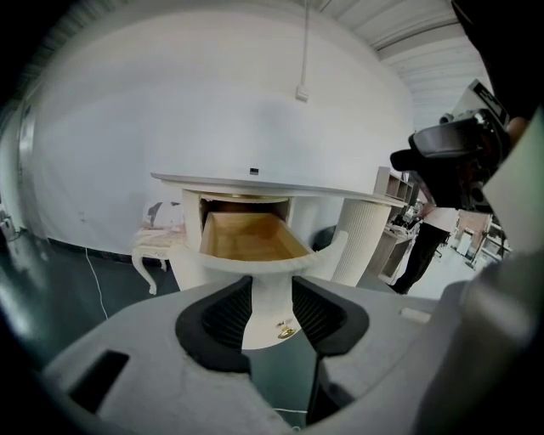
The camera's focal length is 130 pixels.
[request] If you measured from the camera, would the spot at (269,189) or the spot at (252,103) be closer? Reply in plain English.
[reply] Looks like the spot at (269,189).
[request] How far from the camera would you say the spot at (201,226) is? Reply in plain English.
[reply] It's about 34.4 cm away.
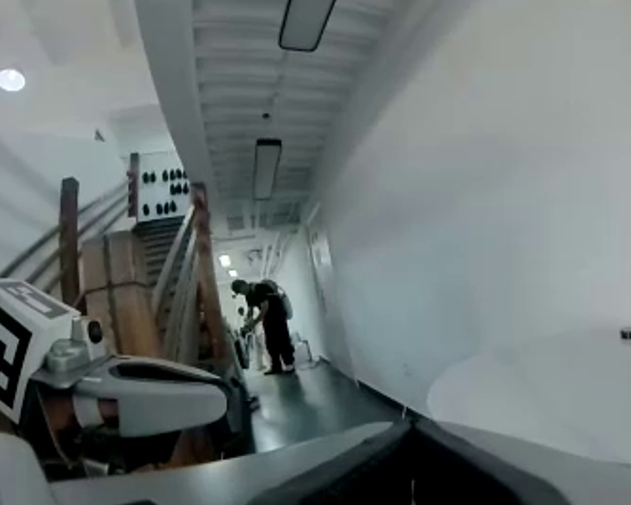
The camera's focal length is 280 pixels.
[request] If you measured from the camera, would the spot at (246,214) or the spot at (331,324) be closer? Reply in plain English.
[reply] Looks like the spot at (331,324).
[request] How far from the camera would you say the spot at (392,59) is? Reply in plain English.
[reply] It's about 153.6 cm away.
